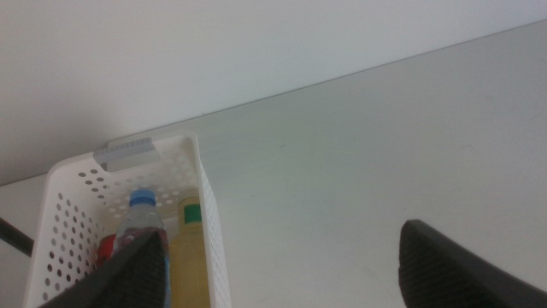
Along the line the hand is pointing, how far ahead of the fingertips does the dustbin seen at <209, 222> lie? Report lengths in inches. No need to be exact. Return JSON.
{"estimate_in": 10}

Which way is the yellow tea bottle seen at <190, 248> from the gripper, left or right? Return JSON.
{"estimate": "left"}

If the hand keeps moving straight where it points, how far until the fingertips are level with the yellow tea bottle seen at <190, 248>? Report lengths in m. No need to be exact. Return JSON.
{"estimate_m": 0.30}

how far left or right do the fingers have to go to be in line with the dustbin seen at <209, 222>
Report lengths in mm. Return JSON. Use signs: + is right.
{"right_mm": -73}

